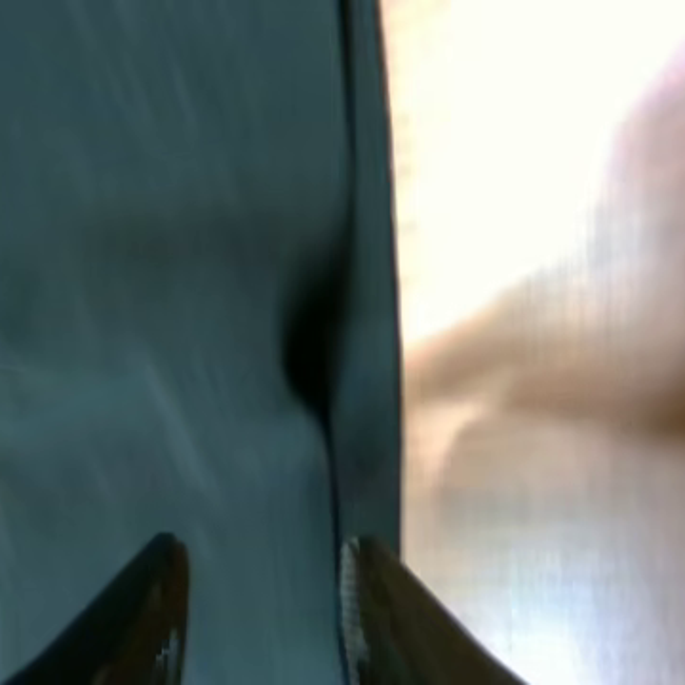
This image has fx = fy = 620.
[request] Which way to the grey-blue garment at (29, 351) from the tool tip, left or right?
[reply] Left.
[request] What's the depth to the grey-blue garment at (29, 351)? I need it in millimeters.
[reply] 173 millimetres.
